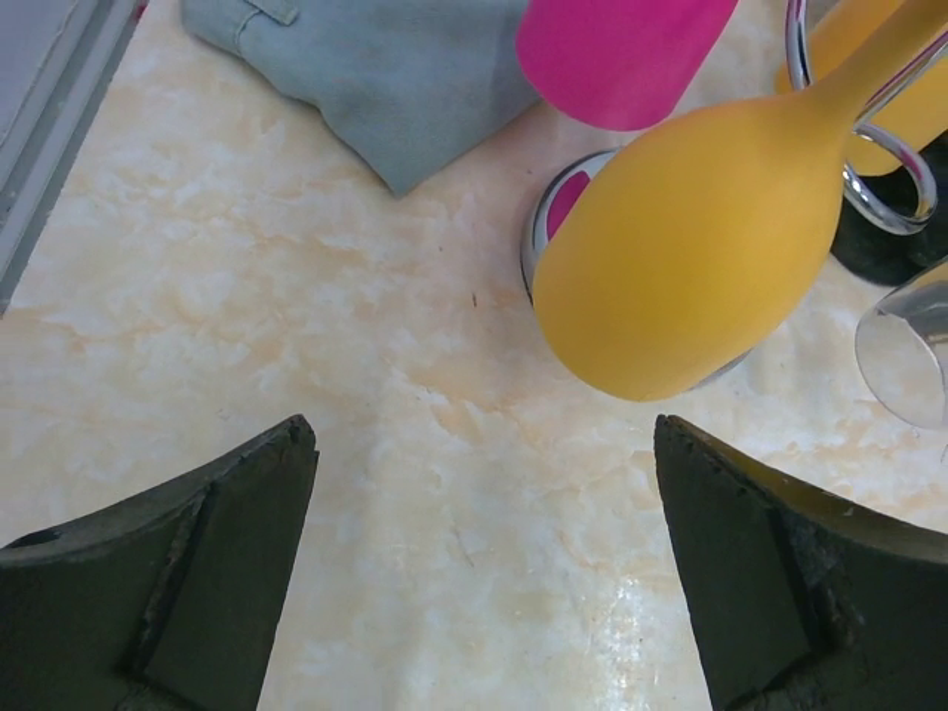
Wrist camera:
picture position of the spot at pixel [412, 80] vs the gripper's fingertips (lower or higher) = Higher
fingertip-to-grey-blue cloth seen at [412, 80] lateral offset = Left: 1.6 inches
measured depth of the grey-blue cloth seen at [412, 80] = 12.0 inches
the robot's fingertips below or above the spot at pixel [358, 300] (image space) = Below
